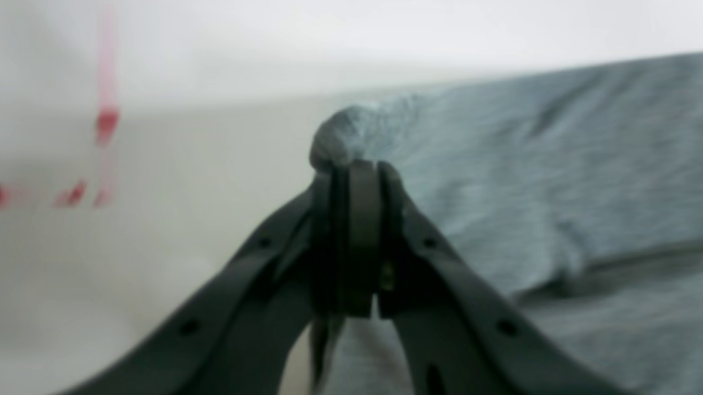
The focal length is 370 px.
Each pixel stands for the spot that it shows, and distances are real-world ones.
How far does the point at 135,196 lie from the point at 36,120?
2.51 inches

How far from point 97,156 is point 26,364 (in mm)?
106

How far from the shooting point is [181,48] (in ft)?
0.636

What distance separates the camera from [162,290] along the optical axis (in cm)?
18.1

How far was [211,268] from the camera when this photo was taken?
0.184m

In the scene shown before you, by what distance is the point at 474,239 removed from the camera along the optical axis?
7.45 inches

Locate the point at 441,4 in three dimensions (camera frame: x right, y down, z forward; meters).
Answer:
(0.050, -0.108, 0.207)

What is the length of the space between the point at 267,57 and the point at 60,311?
0.164m

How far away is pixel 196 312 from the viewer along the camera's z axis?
0.064 metres

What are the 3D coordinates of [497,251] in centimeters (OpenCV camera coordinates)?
(7.6, 2.8, 18.9)

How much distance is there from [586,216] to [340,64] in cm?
15.9

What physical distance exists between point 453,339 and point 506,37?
194 millimetres

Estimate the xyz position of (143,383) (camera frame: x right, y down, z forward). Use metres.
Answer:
(-0.029, 0.026, 0.050)

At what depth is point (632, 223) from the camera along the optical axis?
202 millimetres

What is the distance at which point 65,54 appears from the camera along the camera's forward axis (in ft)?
0.622

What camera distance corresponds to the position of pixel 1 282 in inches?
6.93

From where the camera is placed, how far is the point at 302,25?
0.655ft

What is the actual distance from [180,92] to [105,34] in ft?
0.163
